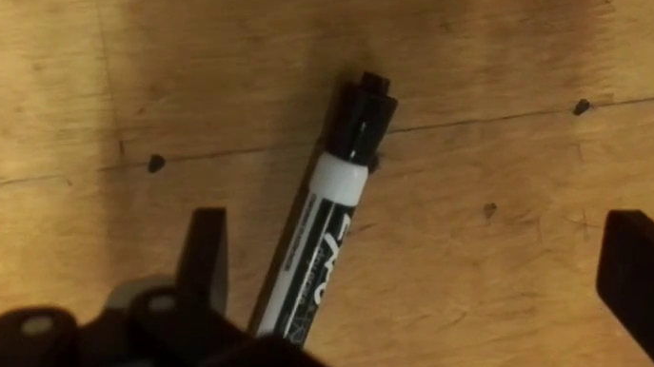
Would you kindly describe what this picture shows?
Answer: A black-and-white Expo marker lies on a worn wooden surface with a few dark marks, with dark gripper parts at the edges of the view.
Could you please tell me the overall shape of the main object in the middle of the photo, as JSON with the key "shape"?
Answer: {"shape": "cylinder"}
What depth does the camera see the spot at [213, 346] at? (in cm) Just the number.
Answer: 10.1
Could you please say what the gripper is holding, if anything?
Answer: The gripper does not appear to be holding anything.
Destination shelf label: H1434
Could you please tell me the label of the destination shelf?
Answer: H1434
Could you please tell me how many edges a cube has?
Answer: Twelve edges
